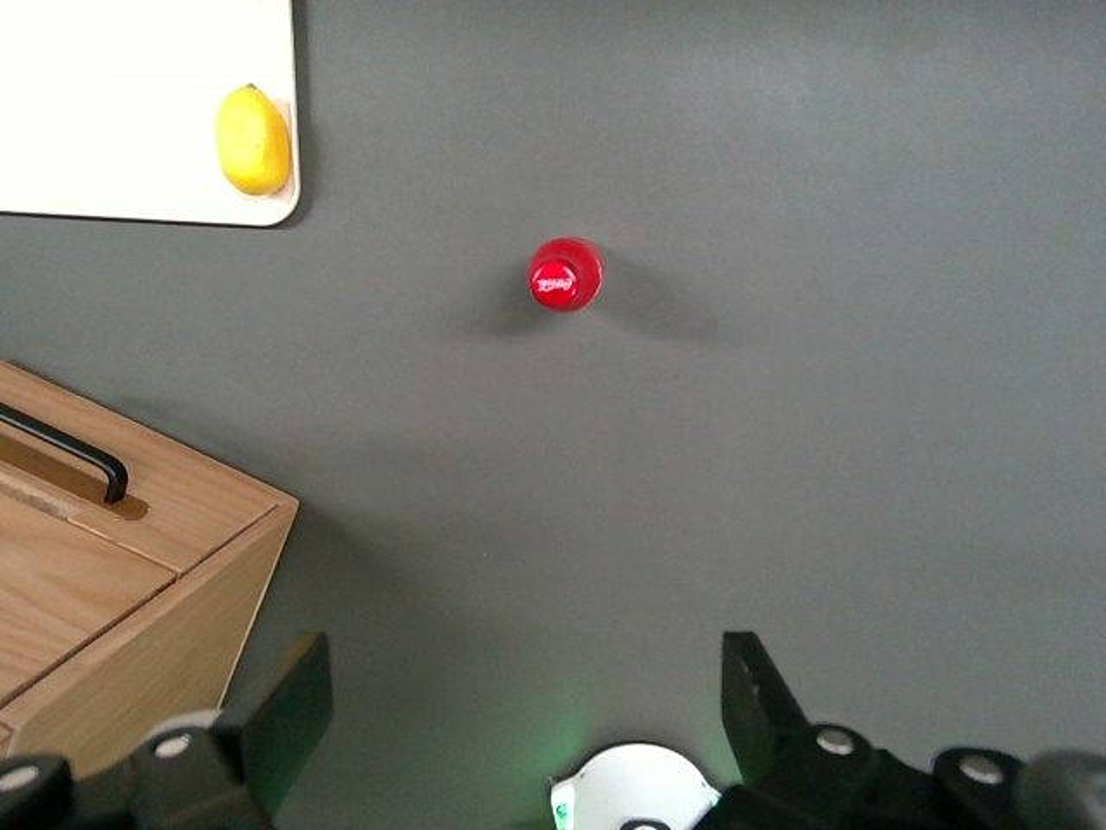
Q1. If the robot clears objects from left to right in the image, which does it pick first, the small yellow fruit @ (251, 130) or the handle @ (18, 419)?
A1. The handle

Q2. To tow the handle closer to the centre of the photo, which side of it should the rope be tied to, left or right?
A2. Right

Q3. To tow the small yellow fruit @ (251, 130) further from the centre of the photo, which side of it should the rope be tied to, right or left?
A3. Left

